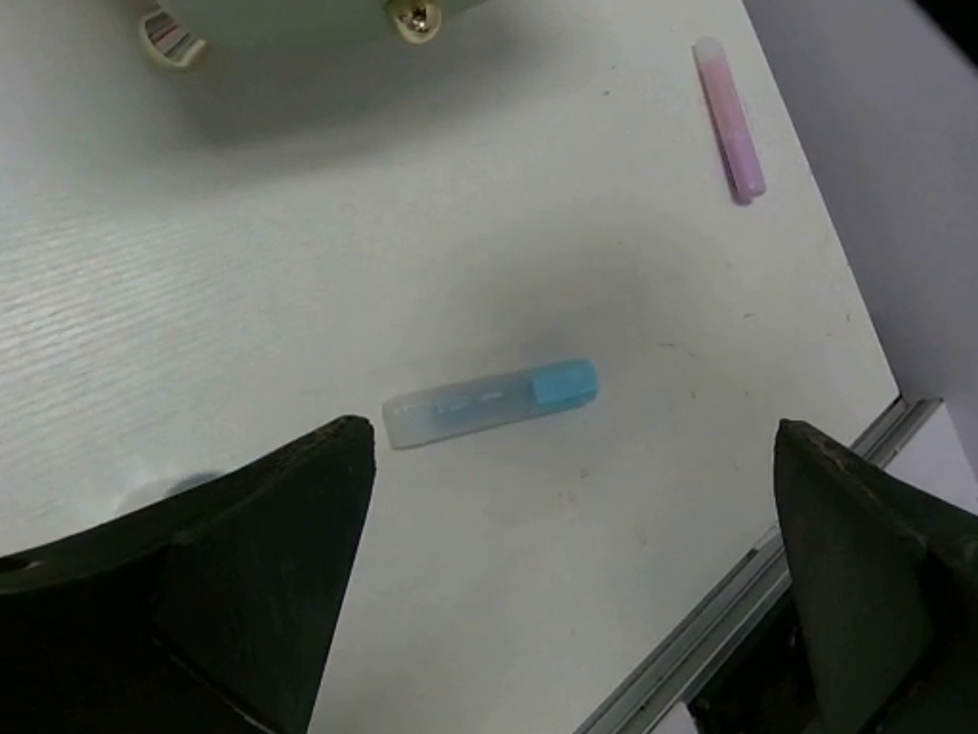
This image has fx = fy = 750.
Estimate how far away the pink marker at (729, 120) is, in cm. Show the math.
Actual size ≈ 12.0 cm
Opposite edges: (705, 37), (752, 198)
Size in pixels = √((752 − 705)² + (198 − 37)²) = 168 px
Distance from the camera = focal length × actual size / size in pixels = 750 × 12.0 / 168 = 53.6 cm
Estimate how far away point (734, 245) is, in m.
0.52
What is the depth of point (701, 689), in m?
0.42
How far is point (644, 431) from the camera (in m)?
0.44
